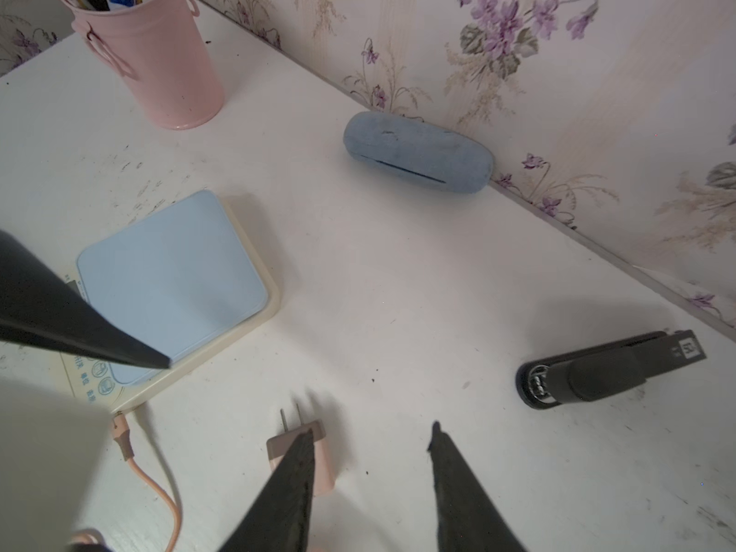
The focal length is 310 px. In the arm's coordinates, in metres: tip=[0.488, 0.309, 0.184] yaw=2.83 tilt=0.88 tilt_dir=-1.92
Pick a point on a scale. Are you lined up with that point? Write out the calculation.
Scale: at (172, 282)
Going straight down, the gripper lands at: (360, 431)
Offset right in the image: about -0.160 m
Offset up in the image: about 0.104 m
Image right, in the arm's axes = (cos(yaw), sin(yaw)) = (cos(2.83), sin(2.83)) = (-0.952, 0.307)
Image up, in the arm's axes = (-sin(yaw), cos(yaw)) = (-0.307, -0.952)
Move = offset right * image right + offset up * image up = -0.160 * (-0.952, 0.307) + 0.104 * (-0.307, -0.952) = (0.120, -0.148) m
Target = tip + move = (0.488, 0.309) + (0.120, -0.148) = (0.608, 0.161) m
Length of the move = sqrt(0.120^2 + (-0.148)^2) = 0.191 m
Lined up (within 0.02 m)? 0.191 >= 0.02, so no
